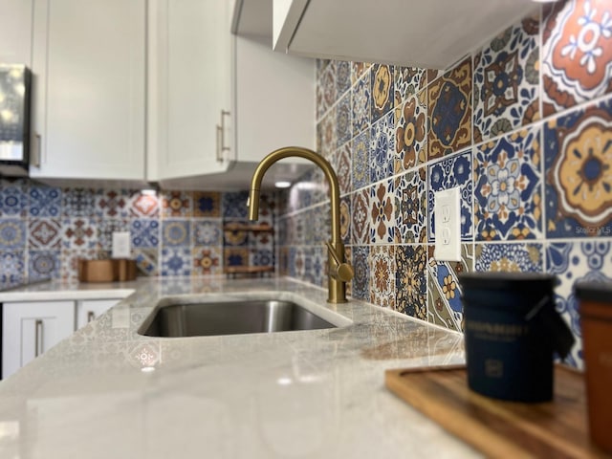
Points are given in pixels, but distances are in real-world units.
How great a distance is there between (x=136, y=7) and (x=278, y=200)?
115 cm

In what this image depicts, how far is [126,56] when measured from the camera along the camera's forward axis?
6.47 feet

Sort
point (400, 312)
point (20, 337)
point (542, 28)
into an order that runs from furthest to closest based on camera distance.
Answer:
point (20, 337) → point (400, 312) → point (542, 28)

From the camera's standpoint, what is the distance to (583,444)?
0.31 m

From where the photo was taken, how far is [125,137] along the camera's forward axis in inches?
77.3

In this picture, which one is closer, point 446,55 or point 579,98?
point 579,98

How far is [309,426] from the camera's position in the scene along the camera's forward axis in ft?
1.23

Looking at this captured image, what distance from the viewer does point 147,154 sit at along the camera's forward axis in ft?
6.52

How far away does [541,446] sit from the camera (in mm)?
303

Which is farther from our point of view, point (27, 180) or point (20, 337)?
point (27, 180)

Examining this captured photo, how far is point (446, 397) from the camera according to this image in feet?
1.32

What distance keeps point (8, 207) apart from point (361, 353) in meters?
2.20

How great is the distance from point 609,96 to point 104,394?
0.63 metres

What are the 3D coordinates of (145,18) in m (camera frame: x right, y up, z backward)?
(-0.75, 0.98, -2.01)

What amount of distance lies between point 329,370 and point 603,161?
15.5 inches

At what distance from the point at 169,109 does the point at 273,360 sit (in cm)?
152

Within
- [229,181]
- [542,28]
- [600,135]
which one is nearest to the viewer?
[600,135]

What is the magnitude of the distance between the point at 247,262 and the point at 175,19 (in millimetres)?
1224

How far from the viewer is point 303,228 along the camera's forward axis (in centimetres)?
182

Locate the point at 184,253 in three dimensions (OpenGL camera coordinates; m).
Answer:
(-0.66, -0.13, -2.31)

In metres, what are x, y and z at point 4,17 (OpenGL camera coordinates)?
(-1.32, 0.93, -1.89)

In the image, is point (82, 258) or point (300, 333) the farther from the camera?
point (82, 258)

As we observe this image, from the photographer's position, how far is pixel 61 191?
2201mm
